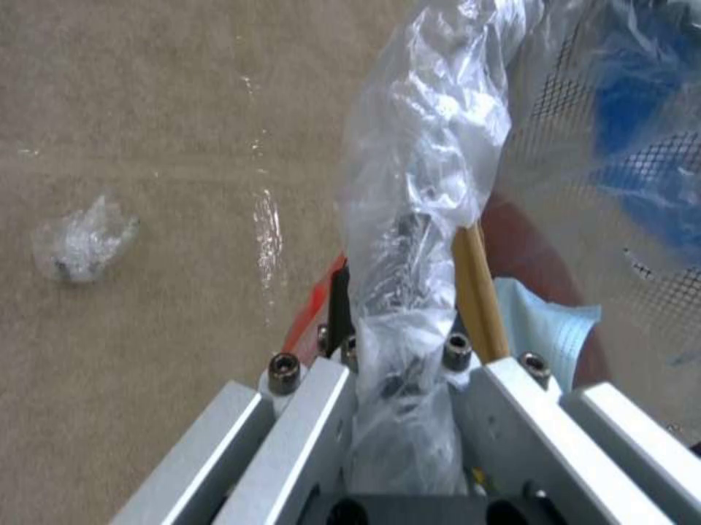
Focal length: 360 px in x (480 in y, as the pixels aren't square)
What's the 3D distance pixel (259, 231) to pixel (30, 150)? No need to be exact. 0.30 metres
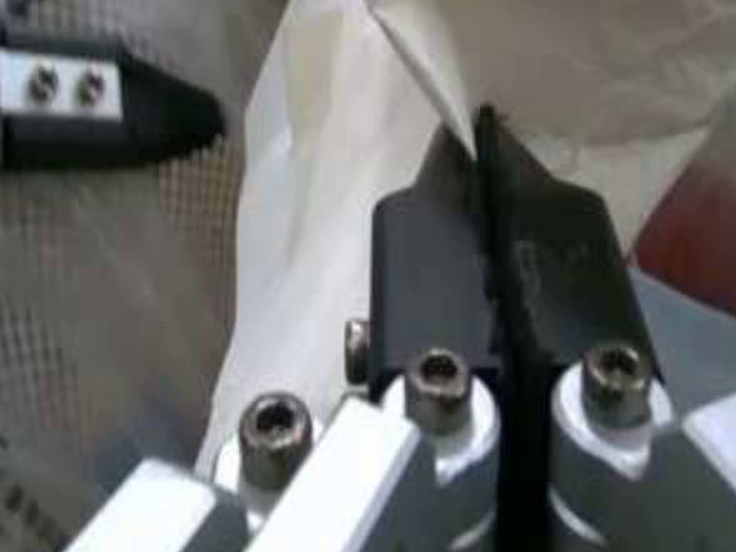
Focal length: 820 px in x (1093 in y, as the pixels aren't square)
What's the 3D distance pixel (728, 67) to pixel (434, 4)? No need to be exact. 0.05 metres
